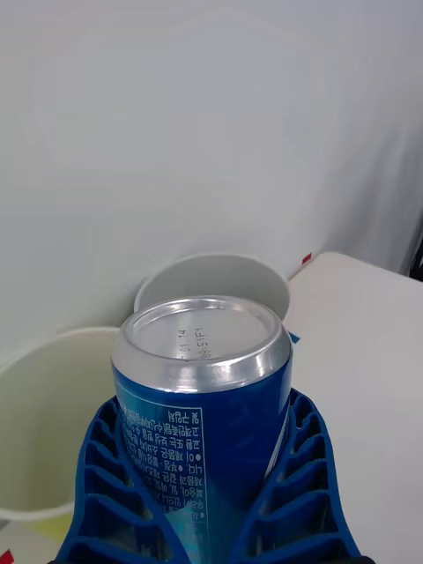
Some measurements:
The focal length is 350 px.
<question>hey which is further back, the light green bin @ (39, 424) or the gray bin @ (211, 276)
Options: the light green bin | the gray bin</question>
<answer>the gray bin</answer>
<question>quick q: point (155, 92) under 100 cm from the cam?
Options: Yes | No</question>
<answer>Yes</answer>
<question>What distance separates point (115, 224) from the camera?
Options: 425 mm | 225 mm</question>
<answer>425 mm</answer>
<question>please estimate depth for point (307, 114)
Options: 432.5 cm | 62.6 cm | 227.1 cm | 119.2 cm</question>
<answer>62.6 cm</answer>
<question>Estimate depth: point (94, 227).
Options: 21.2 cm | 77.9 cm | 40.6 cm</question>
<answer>40.6 cm</answer>
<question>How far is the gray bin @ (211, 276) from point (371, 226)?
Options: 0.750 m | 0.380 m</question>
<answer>0.750 m</answer>
